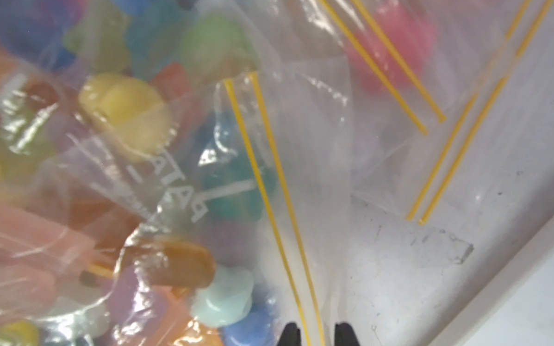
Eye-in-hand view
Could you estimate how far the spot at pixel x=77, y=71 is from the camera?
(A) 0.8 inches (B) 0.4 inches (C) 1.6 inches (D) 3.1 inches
(D) 3.1 inches
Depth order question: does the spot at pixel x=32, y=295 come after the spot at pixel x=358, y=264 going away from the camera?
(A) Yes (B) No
(B) No
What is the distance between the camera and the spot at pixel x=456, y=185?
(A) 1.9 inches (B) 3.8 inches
(B) 3.8 inches
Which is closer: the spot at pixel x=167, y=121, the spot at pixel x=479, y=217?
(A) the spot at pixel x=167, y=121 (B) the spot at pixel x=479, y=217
(A) the spot at pixel x=167, y=121
